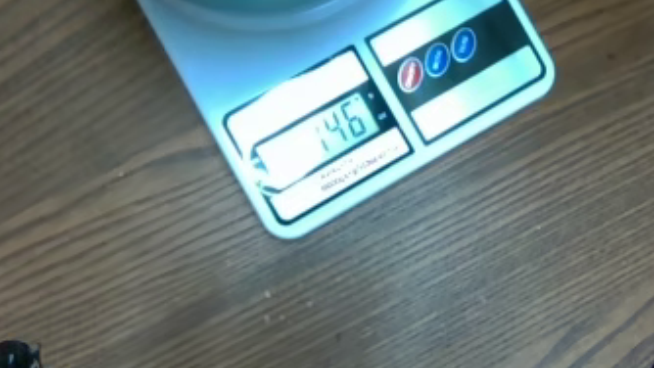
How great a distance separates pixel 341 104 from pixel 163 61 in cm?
9.1

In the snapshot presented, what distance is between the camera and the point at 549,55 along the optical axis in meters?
0.307

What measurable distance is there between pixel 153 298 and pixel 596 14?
25.4cm

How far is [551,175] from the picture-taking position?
30.0 cm

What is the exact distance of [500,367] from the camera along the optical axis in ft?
0.949

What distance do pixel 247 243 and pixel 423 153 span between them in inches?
3.58

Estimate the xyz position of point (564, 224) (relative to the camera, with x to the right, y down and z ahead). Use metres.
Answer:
(0.113, 0.019, 0.297)

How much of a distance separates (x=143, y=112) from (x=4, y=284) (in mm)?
100

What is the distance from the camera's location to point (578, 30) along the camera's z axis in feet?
1.012

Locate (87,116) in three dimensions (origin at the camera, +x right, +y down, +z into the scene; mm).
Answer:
(-114, -32, 305)

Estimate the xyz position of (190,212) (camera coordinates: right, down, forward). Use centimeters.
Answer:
(-6.3, 1.3, 29.9)

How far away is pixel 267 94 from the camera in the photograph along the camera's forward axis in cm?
28.4

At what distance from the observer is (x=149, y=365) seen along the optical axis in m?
0.291

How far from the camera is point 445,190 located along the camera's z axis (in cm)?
29.9

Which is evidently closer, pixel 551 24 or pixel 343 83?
pixel 343 83

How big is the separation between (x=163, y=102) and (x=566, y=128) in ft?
0.638

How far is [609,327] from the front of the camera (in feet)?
0.954

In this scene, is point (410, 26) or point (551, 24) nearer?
point (410, 26)

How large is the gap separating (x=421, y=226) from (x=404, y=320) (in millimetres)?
44

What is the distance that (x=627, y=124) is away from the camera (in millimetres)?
302
